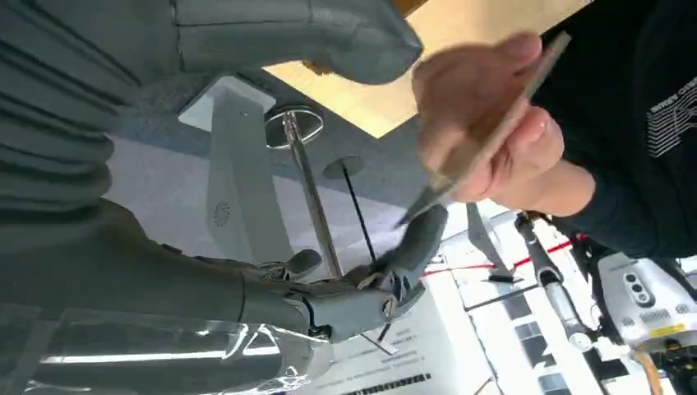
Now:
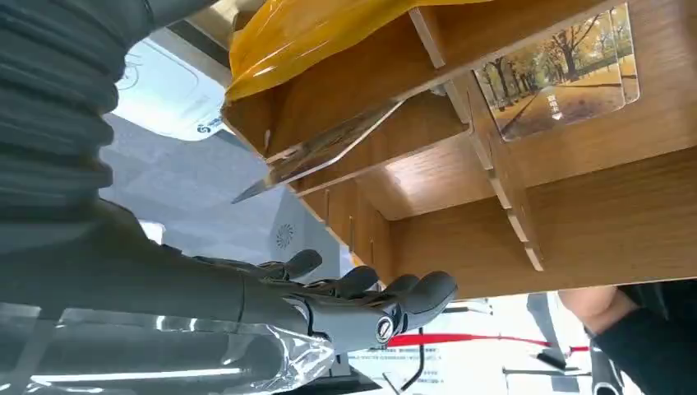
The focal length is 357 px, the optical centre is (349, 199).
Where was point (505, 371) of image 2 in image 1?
[466, 309]
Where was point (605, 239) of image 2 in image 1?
out of view
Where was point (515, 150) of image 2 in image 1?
out of view
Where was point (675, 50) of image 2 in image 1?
out of view
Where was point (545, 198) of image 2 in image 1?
out of view
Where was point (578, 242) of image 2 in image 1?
out of view
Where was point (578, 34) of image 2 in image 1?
out of view
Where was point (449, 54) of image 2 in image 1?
out of view
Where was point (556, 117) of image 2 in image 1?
out of view
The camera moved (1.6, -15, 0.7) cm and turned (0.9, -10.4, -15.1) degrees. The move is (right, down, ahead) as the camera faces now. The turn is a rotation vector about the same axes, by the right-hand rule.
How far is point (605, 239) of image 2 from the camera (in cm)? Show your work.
In image 1: out of view, so can't triangulate
Depth by eye ≈ 18.0 cm
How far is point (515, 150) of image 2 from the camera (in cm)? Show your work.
In image 1: out of view, so can't triangulate
Depth by eye ≈ 19.6 cm
